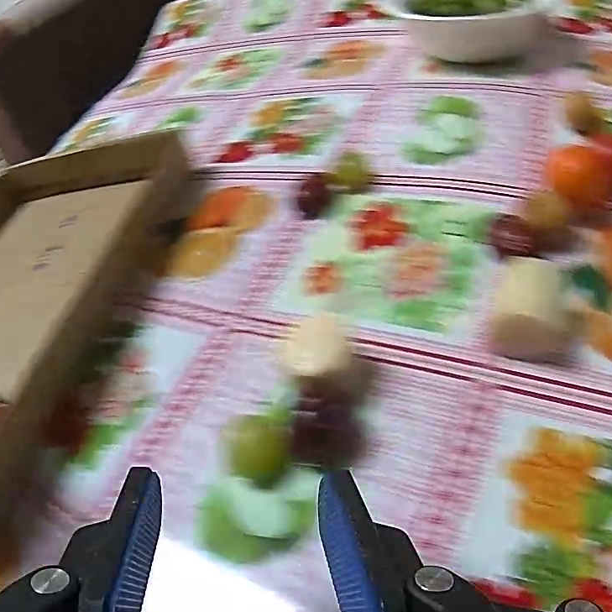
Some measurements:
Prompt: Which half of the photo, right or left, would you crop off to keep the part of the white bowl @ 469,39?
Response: left

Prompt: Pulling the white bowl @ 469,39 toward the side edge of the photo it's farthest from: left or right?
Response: left

